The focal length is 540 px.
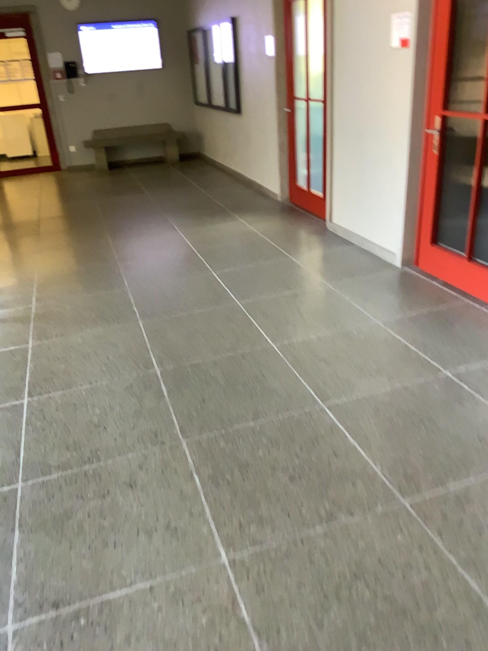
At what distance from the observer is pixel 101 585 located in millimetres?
1742

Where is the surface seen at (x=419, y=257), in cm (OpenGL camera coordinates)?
(130, 45, -397)

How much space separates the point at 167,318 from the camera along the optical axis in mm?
3586

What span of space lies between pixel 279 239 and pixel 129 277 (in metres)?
1.45

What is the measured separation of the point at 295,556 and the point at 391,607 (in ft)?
1.10

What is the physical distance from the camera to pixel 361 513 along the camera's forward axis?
1.94 metres

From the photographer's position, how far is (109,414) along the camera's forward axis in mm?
2629

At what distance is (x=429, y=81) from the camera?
3.54 metres

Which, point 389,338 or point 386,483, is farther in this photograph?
point 389,338

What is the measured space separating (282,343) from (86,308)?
1549 mm

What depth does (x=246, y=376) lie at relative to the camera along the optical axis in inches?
112

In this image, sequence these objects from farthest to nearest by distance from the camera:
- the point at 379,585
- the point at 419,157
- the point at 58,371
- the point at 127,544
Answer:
1. the point at 419,157
2. the point at 58,371
3. the point at 127,544
4. the point at 379,585

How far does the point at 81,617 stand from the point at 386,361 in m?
1.90

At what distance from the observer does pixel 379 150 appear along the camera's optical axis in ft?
13.5

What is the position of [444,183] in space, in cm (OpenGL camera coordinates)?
(147, 99, -392)

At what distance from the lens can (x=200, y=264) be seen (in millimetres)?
4484

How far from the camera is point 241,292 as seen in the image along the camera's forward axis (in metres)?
3.88

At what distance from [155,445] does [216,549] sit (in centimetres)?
66

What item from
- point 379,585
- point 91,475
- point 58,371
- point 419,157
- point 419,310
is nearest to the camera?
point 379,585

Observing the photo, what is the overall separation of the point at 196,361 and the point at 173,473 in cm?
91

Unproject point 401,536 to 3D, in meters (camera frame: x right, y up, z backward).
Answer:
(0.54, -0.75, -1.84)

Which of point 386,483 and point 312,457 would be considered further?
point 312,457

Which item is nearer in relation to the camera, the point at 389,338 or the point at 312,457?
the point at 312,457
